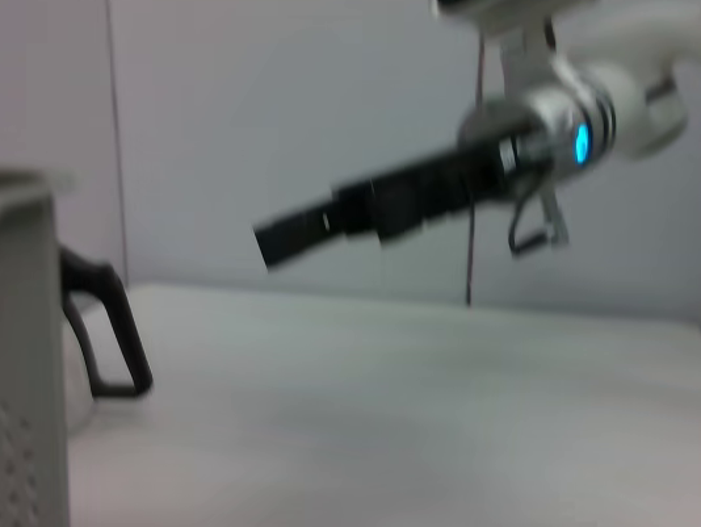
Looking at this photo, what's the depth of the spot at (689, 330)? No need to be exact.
76cm.

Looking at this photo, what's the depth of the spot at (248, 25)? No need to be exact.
83cm.

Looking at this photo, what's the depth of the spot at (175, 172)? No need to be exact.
88cm.

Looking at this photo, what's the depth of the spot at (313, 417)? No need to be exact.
56cm.

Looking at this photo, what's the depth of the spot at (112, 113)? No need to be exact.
87cm.

